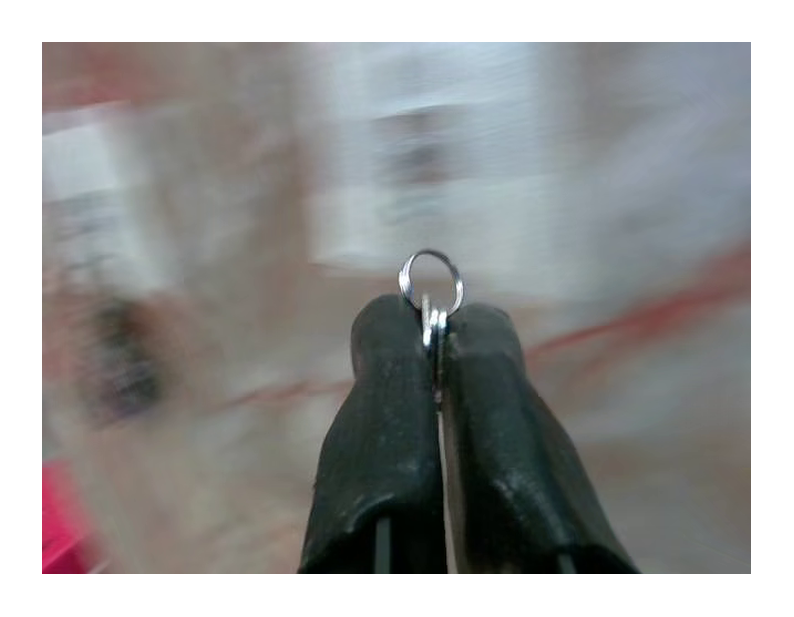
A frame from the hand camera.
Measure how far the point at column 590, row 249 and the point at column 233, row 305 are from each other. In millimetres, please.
About 157 millimetres apart.
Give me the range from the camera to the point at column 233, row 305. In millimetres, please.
Its depth is about 211 millimetres.
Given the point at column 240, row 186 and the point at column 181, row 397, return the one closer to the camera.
The point at column 240, row 186 is closest.
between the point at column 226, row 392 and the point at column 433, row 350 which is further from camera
The point at column 226, row 392 is more distant.
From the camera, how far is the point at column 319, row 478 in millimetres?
Approximately 61 millimetres.
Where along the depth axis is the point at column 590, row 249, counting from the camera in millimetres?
The point at column 590, row 249 sits about 130 millimetres away.
